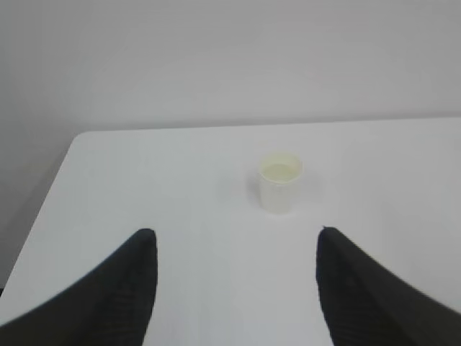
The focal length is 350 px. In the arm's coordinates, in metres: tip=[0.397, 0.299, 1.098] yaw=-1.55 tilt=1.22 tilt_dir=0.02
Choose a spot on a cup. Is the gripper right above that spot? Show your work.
Cup: pixel (281, 169)
Where the gripper would land: below the image
Gap right in the image ≈ 0.076 m
Gap up in the image ≈ 0.328 m
Image right, in the arm's axes = (cos(yaw), sin(yaw)) = (cos(-1.55), sin(-1.55)) = (0.021, -1.000)
Image up, in the arm's axes = (-sin(yaw), cos(yaw)) = (1.000, 0.021)
Move = gap right × image right + gap up × image up = 0.076 × (0.021, -1.000) + 0.328 × (1.000, 0.021) = (0.330, -0.069) m
New position = tip + move = (0.397, 0.299) + (0.330, -0.069) = (0.727, 0.230) m
Distance to move = √(0.330² + (-0.069)²) = 0.337 m
Lined up (within 0.02 m)? 0.337 ≥ 0.02, so no
